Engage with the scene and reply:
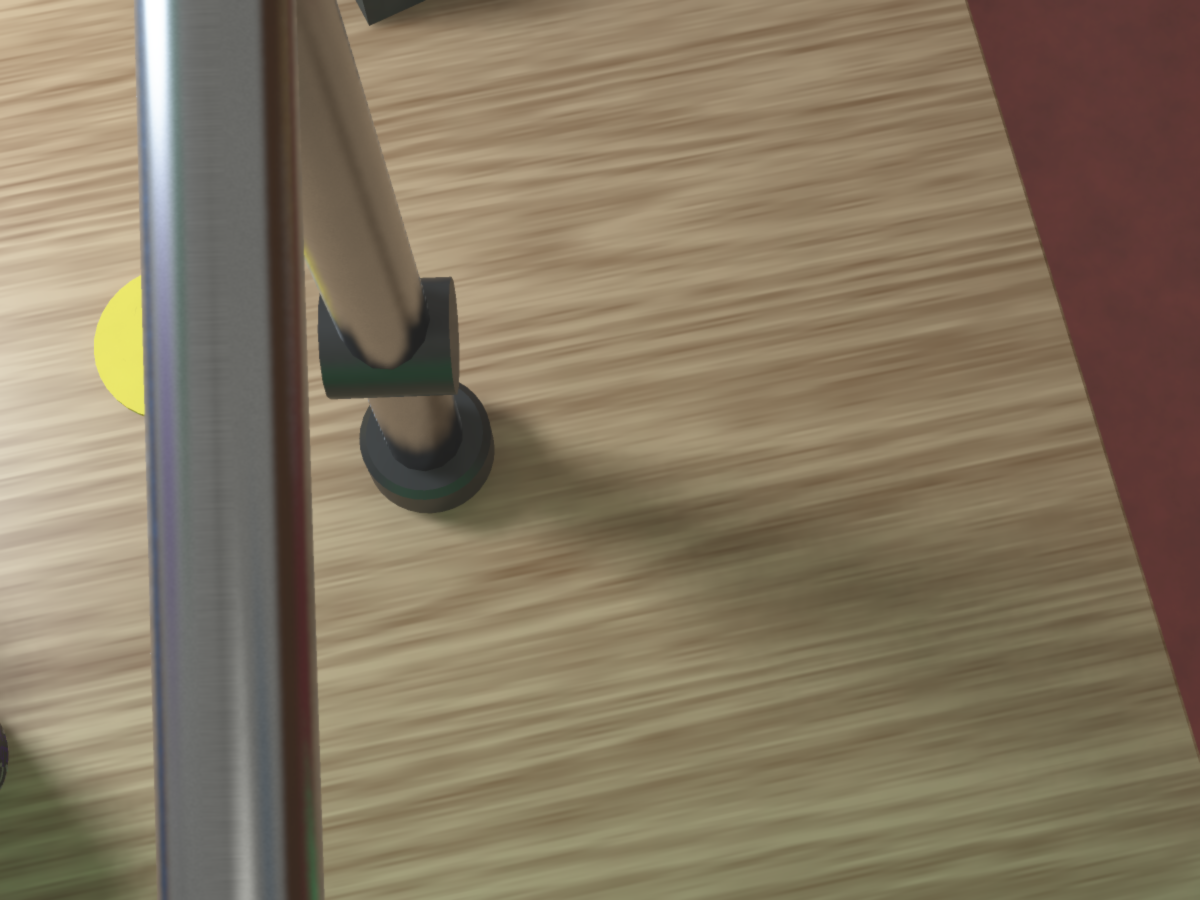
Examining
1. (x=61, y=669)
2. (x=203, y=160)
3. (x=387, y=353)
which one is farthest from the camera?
(x=61, y=669)

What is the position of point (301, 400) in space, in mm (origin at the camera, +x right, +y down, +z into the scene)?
(-74, -12, 447)

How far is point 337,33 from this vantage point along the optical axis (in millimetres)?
539

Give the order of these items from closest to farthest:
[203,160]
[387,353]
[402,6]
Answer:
[203,160] → [387,353] → [402,6]

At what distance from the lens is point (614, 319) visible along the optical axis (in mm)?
1005

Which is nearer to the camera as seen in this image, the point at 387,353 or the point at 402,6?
the point at 387,353

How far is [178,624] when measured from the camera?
43.1cm

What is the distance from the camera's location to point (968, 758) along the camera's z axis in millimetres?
931

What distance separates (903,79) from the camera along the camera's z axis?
3.431ft

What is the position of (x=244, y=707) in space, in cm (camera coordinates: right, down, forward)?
(-8.4, 6.1, 42.8)

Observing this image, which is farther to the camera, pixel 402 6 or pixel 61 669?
pixel 402 6

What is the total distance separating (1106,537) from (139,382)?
528 mm

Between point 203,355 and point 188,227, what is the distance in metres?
0.031

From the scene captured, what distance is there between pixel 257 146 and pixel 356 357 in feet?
1.155

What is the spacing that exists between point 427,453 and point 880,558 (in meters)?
0.247

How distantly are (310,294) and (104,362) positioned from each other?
11.8 cm

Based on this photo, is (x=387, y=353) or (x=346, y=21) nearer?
(x=387, y=353)

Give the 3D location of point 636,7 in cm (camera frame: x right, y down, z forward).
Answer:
(2.1, -25.9, 106.2)

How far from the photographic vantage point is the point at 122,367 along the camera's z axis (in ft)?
3.268

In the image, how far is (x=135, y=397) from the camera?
99.1 centimetres

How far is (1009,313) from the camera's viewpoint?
3.290ft

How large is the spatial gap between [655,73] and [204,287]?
65.3cm

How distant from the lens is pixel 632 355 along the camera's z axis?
3.276 ft
